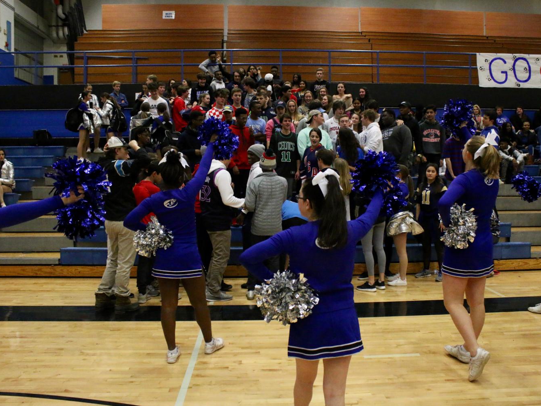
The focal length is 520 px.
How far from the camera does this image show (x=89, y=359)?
12.9 feet

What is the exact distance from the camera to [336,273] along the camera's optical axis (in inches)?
87.7

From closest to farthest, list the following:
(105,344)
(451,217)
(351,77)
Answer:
(451,217) → (105,344) → (351,77)

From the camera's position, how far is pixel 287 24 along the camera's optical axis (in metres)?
15.3

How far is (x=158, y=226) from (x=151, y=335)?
4.22 ft

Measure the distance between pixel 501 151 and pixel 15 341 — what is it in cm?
786

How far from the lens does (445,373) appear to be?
143 inches

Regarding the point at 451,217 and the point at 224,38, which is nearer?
the point at 451,217

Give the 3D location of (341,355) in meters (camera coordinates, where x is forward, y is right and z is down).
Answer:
(2.21, 0.30, 0.66)

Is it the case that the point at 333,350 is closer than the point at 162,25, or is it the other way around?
the point at 333,350

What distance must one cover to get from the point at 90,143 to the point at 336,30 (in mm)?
8633

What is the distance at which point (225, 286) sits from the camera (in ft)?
19.0

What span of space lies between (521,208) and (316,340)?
7.18m

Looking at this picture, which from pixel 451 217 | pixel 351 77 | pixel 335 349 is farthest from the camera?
pixel 351 77

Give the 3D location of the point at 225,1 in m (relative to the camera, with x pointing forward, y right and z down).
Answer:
(16.20, -1.40, -6.27)

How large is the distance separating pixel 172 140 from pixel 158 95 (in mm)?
2008

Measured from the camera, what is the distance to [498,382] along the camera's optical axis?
3476mm

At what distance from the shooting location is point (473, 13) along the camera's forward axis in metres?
16.1

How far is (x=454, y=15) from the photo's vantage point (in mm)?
16094

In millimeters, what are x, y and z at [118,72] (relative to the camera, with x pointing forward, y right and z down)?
(13628, -3965, -3396)

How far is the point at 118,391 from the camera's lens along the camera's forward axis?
3.38 m

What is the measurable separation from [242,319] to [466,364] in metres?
2.01

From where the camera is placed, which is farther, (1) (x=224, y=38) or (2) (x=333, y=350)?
(1) (x=224, y=38)
